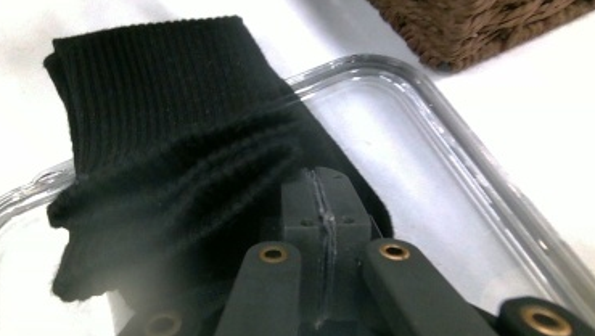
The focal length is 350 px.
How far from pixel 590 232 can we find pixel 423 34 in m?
0.094

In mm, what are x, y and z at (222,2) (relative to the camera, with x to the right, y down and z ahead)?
(-40, -89, 188)

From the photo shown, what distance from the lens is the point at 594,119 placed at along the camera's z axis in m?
0.141

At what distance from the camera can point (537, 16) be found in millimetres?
147

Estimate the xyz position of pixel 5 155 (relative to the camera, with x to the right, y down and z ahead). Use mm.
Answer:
(-133, -6, 152)

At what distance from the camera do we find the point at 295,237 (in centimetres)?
6.8

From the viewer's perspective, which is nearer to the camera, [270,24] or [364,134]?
[364,134]

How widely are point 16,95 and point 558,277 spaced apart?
0.241m

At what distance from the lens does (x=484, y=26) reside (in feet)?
0.450

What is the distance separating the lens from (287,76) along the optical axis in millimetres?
161

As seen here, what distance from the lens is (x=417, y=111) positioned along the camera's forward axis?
0.482ft

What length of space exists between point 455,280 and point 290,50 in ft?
0.395

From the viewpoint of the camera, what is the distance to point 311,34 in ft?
0.565

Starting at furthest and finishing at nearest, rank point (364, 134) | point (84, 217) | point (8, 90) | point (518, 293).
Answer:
point (8, 90) → point (364, 134) → point (518, 293) → point (84, 217)

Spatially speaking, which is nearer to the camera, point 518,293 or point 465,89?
point 518,293

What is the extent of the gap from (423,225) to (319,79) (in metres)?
0.076

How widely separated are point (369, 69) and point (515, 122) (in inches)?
2.45

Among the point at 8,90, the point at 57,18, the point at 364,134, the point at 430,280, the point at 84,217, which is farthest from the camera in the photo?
the point at 57,18

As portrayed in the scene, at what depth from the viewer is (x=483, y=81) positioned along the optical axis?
0.153m

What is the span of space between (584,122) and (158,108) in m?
0.163

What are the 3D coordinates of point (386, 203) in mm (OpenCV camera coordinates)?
(33, 13, 130)

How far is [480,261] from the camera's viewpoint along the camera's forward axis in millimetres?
119

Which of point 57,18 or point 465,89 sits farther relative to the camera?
point 57,18
